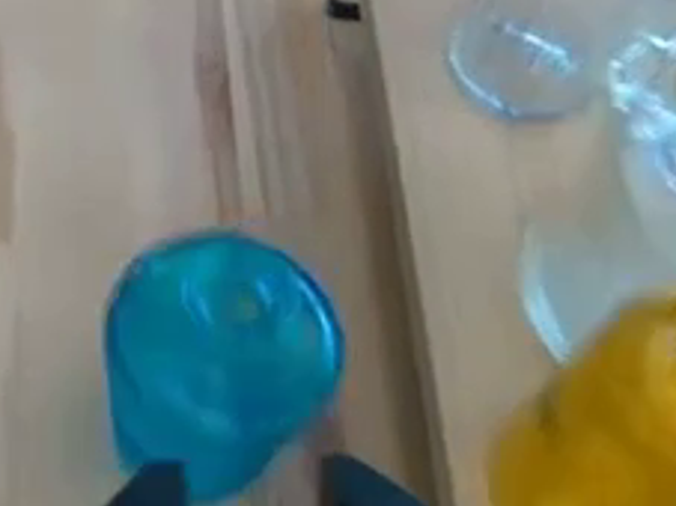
How far from the camera would you say the vase at column 221, row 364 is? (Unit: centimetres) No need to be exact.
=> 27 centimetres
Determine whether the point at column 635, row 40 is positioned at a distance of less than 20 centimetres from the camera. Yes or no?
=> No
If I'm looking through this camera, how far away is the point at column 275, row 382? (Unit: centimetres) No need to be exact.
=> 27 centimetres
What's the range from the camera to the point at column 385, row 230? (Unit: centimetres) No need to be exact.
=> 42 centimetres
Find which of the point at column 317, row 162 and the point at column 573, row 272 lies farther from the camera.
=> The point at column 317, row 162
depth from camera for the point at column 46, row 266
(Unit: centimetres) No need to be exact.
=> 37 centimetres
99 centimetres: is the point at column 49, row 138 farther than that from the camera? Yes or no?
=> No
